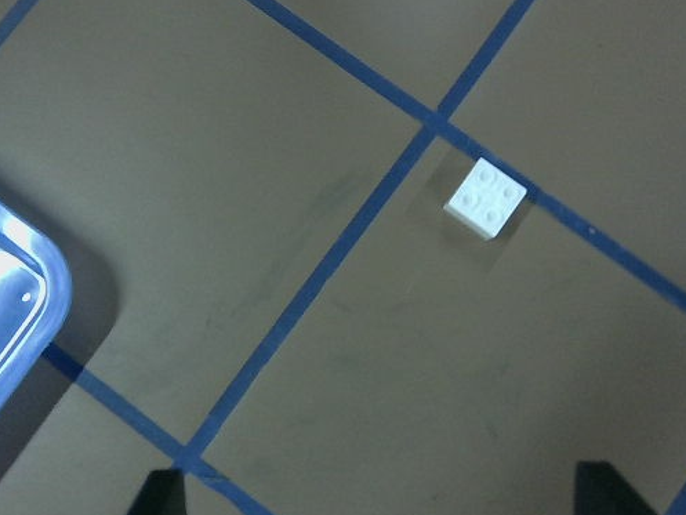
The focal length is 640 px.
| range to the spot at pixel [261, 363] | 14.5 inches |
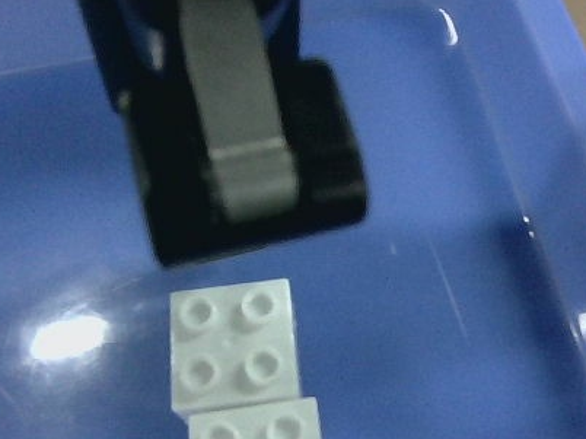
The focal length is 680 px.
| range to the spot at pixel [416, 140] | 8.8 inches |
